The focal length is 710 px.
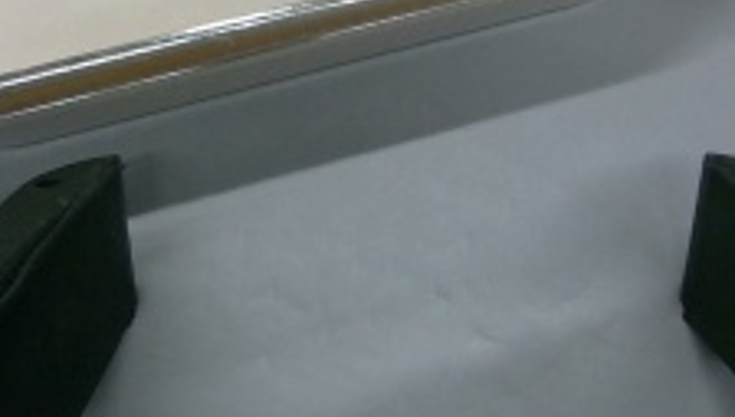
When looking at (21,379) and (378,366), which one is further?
(378,366)

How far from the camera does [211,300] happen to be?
0.337ft

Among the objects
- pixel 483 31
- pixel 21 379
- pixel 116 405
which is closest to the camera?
pixel 21 379

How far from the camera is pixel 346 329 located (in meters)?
0.102

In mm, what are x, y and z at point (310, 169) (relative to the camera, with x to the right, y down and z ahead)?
(-9, -6, 111)

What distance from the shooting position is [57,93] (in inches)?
3.46

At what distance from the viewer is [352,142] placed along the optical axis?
0.371 feet

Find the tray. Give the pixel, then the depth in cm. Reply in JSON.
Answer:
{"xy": [201, 80], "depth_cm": 10.0}

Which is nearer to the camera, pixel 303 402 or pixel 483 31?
pixel 303 402

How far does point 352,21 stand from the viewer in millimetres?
94

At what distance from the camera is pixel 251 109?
115 millimetres

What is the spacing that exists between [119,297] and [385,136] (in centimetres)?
4.7

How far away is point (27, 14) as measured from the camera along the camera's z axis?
0.114 m

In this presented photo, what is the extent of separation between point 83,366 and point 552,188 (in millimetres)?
71

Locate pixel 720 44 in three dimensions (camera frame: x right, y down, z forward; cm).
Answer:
(6.2, -2.9, 12.3)

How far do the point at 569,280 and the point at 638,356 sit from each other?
0.014 m

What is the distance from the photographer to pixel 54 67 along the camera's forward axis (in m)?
0.086

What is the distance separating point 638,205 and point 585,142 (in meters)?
0.013
